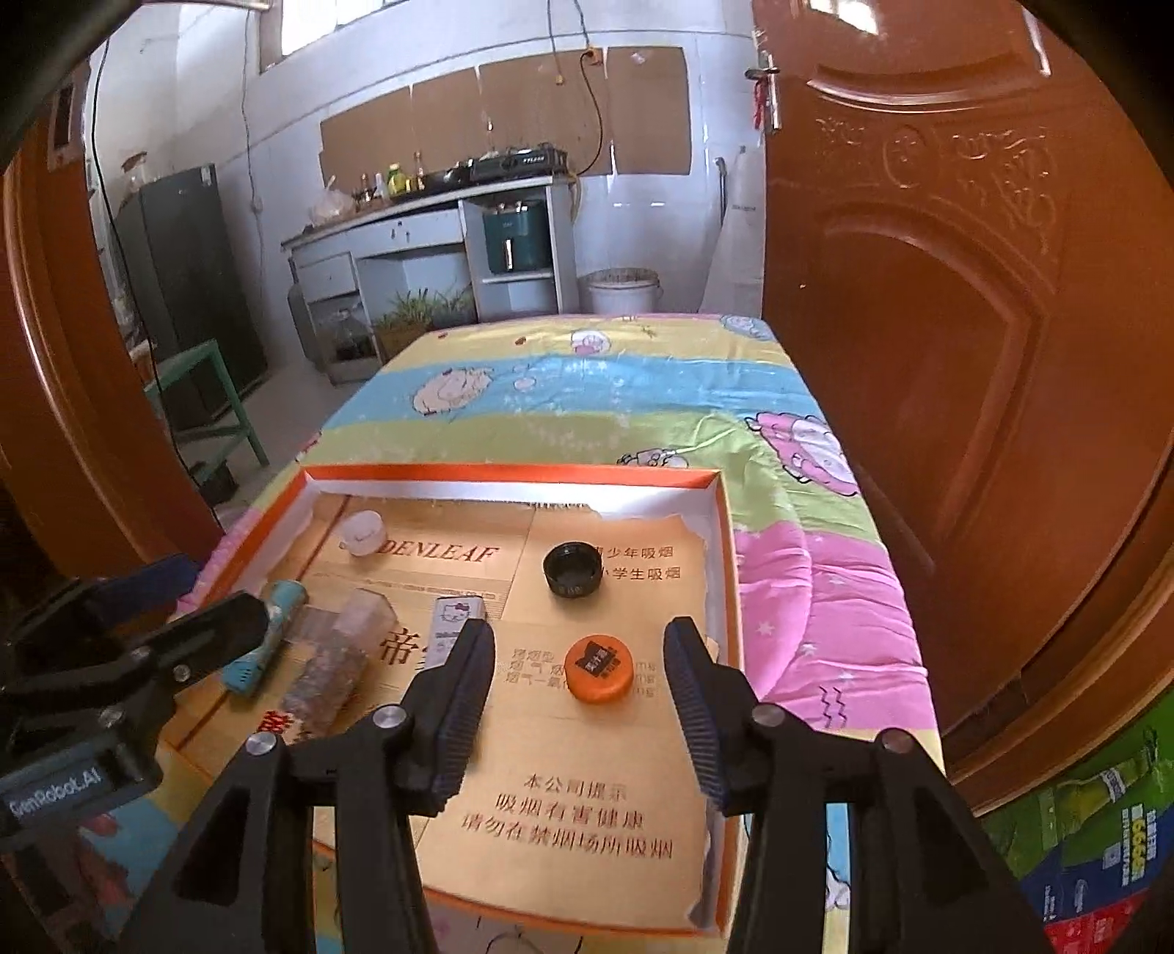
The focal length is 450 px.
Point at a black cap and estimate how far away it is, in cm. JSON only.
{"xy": [574, 569], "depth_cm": 23.0}
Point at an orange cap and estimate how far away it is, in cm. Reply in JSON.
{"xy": [600, 668], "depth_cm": 18.3}
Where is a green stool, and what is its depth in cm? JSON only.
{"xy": [232, 394], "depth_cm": 120.8}
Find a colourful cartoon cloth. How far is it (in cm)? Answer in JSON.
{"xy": [587, 382], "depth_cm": 41.3}
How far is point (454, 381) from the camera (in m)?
0.455
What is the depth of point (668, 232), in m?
1.681
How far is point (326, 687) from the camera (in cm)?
17.2
